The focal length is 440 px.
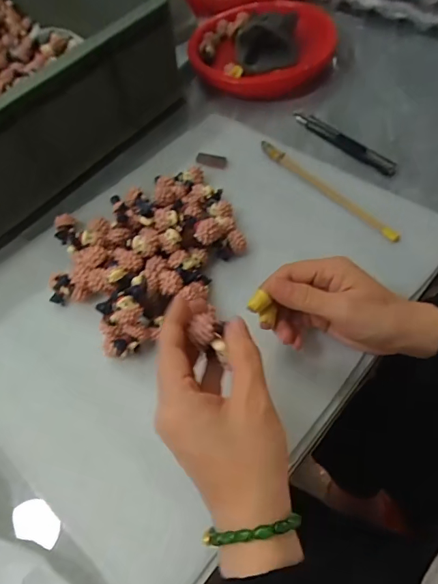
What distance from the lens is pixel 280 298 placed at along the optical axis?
314mm

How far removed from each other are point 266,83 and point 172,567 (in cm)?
49.3

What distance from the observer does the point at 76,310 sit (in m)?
0.406

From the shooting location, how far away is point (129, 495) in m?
0.311

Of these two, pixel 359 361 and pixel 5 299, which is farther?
pixel 5 299

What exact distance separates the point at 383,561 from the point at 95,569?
29.3cm

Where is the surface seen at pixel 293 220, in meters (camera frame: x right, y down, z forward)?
(0.077, -0.074, 0.457)

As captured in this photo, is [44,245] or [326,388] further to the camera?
[44,245]

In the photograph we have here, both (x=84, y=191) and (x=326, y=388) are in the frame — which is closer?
(x=326, y=388)

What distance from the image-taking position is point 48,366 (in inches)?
15.04

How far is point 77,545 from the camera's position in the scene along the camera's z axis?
30.1 centimetres

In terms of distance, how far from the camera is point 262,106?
54.9cm

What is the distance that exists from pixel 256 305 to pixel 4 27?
65.4cm

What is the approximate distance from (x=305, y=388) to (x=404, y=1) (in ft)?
1.771

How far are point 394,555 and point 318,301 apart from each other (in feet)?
1.036

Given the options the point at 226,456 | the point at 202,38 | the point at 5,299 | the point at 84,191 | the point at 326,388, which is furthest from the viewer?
the point at 202,38

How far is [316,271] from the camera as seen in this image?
1.062 feet

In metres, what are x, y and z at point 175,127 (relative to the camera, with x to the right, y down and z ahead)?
(-0.056, -0.212, 0.565)

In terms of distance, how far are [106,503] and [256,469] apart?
0.149m

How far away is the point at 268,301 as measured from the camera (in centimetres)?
32.4

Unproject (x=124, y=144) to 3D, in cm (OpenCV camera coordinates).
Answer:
(-11.3, -17.6, 52.7)

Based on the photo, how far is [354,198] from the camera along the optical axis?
1.486 ft

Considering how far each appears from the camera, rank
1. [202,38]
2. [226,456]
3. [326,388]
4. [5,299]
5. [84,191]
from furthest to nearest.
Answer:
[202,38] > [84,191] > [5,299] > [326,388] > [226,456]
